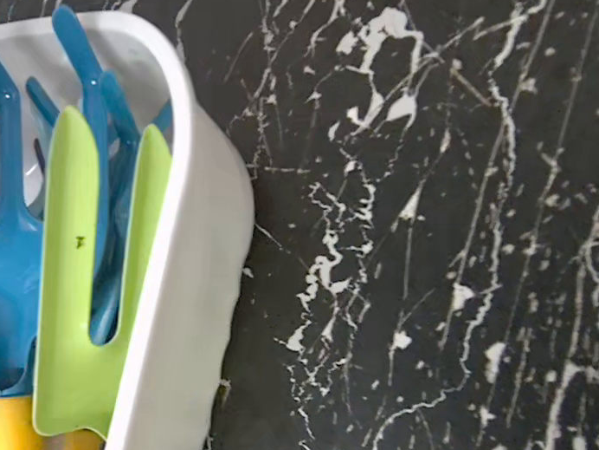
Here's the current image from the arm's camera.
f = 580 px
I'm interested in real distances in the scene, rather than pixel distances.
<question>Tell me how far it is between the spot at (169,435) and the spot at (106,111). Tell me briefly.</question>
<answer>Looks like 105 mm.</answer>
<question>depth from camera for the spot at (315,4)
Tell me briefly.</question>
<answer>It's about 248 mm away.</answer>
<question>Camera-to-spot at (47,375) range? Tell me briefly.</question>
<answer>I'd say 169 mm.</answer>
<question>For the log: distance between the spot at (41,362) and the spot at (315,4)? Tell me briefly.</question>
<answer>It's about 165 mm.</answer>
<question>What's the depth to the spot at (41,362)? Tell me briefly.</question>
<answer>The depth is 168 mm.</answer>
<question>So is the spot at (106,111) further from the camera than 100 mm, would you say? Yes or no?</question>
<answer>Yes.</answer>
